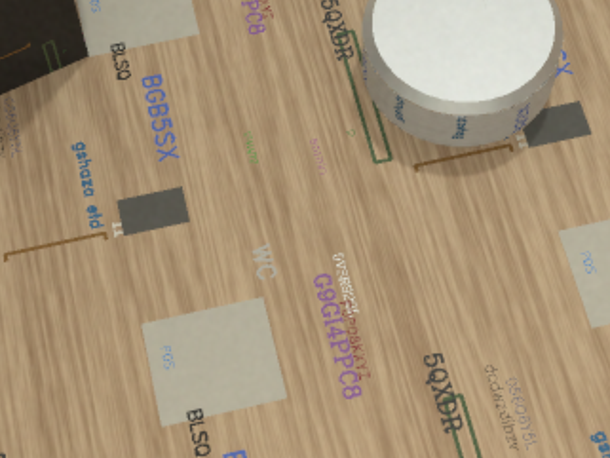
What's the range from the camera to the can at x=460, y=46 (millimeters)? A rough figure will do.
642 millimeters
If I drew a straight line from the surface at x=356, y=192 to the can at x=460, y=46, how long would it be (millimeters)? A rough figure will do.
76 millimeters
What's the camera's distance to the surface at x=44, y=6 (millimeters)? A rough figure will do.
638 millimeters
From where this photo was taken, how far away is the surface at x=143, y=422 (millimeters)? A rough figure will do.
610 millimeters
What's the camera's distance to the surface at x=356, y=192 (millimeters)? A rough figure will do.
652 millimeters
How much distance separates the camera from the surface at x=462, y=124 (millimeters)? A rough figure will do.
639 millimeters
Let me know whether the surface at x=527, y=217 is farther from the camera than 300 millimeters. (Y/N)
Y
